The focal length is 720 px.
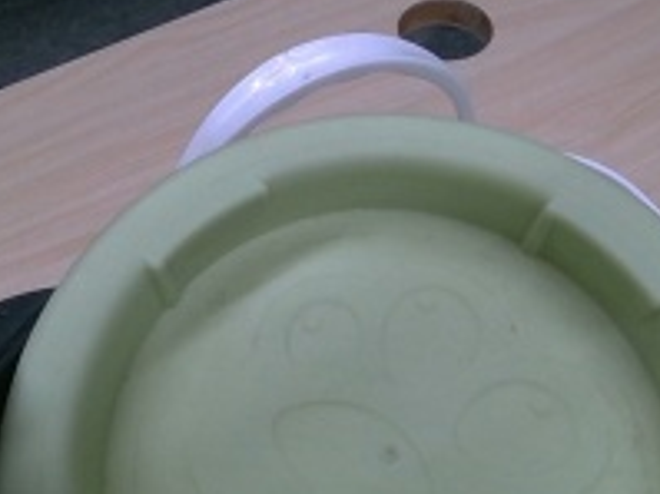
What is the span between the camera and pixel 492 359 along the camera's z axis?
0.074 m

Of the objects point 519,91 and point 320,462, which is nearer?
point 320,462

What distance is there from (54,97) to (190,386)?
1.093 feet

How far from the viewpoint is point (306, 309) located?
75 millimetres

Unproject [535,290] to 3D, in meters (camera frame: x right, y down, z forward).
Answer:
(0.022, 0.005, 0.077)

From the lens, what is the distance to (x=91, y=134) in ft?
1.156

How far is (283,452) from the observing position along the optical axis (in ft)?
0.229

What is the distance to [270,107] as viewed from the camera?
146mm

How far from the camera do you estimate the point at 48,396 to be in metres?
0.067

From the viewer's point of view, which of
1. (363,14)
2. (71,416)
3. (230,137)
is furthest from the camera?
(363,14)

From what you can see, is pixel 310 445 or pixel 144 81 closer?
pixel 310 445

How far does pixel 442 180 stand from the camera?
0.078m

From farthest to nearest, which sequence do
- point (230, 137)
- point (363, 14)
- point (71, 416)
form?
point (363, 14) → point (230, 137) → point (71, 416)

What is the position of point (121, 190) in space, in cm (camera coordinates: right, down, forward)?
(-9.7, -2.6, 33.2)

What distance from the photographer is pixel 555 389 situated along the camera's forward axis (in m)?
0.073

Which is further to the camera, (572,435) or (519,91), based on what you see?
(519,91)

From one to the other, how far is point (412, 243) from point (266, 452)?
0.027 metres

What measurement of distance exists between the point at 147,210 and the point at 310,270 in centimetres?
1.8

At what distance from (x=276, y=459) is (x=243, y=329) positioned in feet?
0.045

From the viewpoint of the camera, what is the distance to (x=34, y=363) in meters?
0.069

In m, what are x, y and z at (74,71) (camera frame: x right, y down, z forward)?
(-0.133, -0.091, 0.377)

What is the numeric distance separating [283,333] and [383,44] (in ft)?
0.318

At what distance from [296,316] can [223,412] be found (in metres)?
0.012
